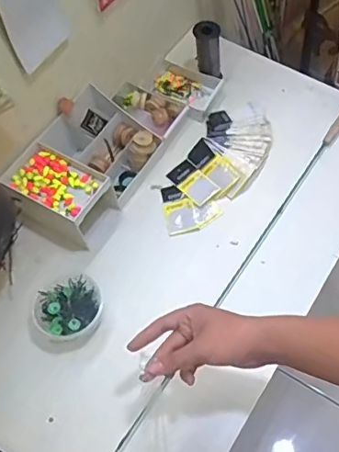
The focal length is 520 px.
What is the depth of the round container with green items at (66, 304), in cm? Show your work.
Edge pixels: (32, 309), (102, 309)
Actual size ≈ 10.3 cm
Size in the image = 102 − 32 = 70 px
Distance = focal length × actual size / size in the image = 520 × 10.3 / 70 = 76.5 cm
